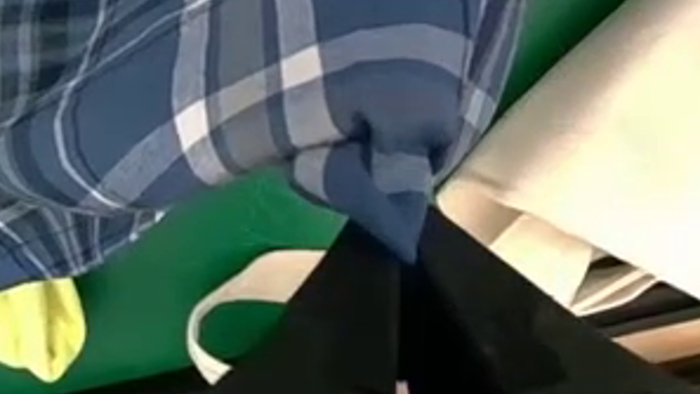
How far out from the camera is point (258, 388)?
2.35 inches

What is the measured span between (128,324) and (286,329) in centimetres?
28.3

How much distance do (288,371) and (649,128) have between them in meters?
0.26

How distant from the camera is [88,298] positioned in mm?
327

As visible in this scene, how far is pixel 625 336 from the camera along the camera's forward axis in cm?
35.9

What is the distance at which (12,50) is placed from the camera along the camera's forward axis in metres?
0.20

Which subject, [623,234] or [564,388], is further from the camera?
[623,234]

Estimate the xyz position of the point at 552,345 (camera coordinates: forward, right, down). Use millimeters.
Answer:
(67, 17, 13)

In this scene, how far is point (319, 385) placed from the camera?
0.06 metres

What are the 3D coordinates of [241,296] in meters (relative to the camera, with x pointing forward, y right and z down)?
(0.329, -0.047, 0.042)

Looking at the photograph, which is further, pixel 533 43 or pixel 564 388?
pixel 533 43

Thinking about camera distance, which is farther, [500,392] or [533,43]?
[533,43]

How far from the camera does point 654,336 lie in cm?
35.8

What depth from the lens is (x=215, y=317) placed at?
1.101ft

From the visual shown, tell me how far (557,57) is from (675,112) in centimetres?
4.8

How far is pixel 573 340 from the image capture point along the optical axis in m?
0.07

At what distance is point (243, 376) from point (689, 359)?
35.1 centimetres

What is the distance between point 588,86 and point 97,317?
225mm

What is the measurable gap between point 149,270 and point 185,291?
0.059 ft

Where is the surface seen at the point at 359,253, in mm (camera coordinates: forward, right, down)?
(87, 1, 6)

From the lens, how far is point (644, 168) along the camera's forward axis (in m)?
0.29
